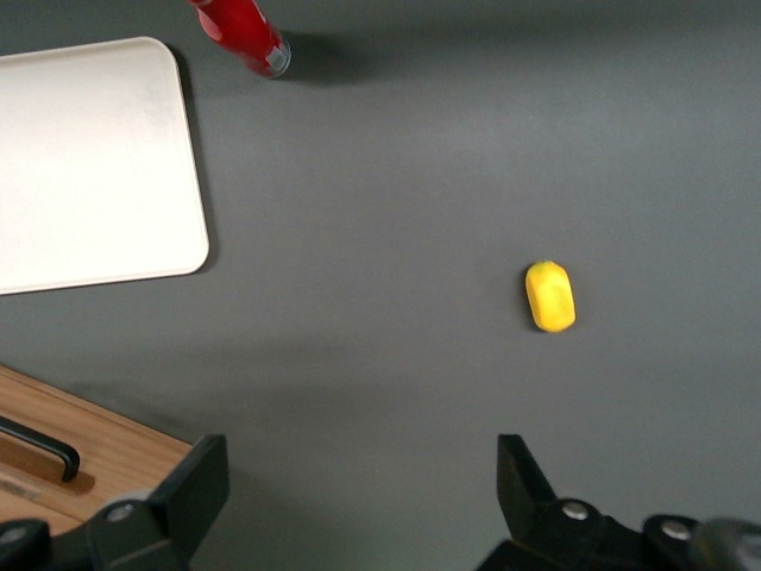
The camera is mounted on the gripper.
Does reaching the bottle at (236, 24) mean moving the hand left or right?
Left.

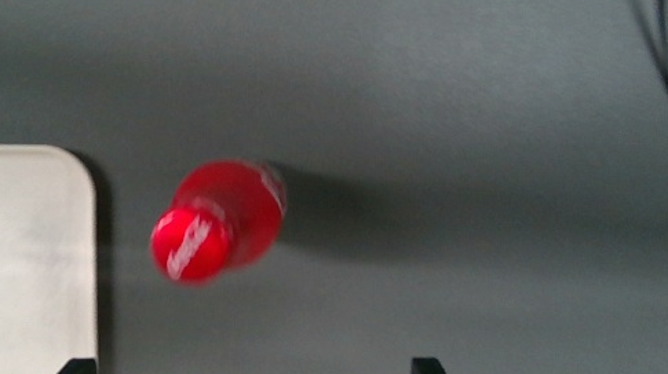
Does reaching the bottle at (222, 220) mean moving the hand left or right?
Left.

